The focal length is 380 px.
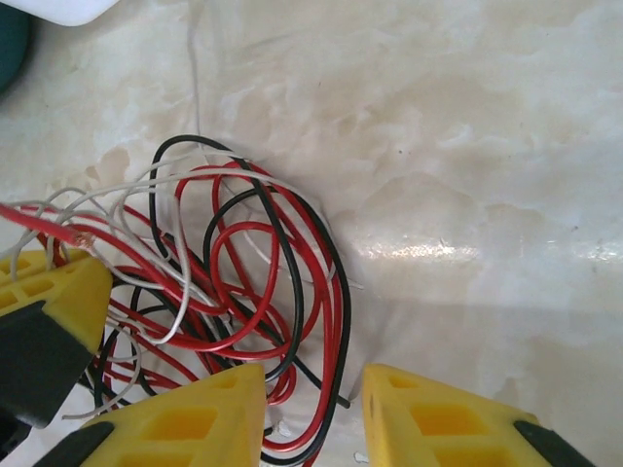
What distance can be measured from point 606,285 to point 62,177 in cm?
29.5

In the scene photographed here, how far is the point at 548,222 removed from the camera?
0.438 feet

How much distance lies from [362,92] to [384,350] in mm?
109

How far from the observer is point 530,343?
136 millimetres

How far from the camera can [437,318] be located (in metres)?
0.150

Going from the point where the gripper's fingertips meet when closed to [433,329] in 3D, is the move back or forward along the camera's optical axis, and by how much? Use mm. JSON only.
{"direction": "forward", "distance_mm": 57}

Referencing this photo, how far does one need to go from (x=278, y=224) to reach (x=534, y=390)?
11.5 cm

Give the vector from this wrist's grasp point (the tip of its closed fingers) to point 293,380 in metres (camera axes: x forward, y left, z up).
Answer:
(0.080, 0.009, -0.030)

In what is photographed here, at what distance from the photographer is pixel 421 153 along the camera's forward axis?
0.152m

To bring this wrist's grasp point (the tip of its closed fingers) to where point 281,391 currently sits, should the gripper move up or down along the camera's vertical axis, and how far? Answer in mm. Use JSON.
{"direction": "down", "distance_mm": 36}

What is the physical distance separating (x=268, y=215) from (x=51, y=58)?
21.0cm

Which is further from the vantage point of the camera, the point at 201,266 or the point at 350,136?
the point at 201,266

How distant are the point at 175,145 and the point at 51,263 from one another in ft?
0.278

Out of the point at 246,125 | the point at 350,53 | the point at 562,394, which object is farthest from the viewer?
the point at 246,125

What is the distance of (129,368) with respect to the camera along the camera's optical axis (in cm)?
21.5

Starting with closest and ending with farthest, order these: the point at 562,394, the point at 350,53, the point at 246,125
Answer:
the point at 562,394, the point at 350,53, the point at 246,125

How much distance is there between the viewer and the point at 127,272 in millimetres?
193

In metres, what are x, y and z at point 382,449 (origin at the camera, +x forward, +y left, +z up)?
(0.072, -0.013, -0.040)

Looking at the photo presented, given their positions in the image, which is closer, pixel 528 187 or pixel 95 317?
pixel 528 187

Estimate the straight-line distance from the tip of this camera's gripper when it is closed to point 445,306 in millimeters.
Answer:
76

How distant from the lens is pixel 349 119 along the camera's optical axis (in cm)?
16.4

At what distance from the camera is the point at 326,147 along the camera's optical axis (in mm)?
169

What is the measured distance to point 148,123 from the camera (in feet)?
0.709

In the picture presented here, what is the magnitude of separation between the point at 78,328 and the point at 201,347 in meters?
0.050

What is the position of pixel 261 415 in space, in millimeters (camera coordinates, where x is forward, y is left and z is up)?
(85, 11, -40)

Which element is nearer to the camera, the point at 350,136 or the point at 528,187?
the point at 528,187

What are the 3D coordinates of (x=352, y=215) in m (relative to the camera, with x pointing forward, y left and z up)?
(0.164, -0.018, 0.009)
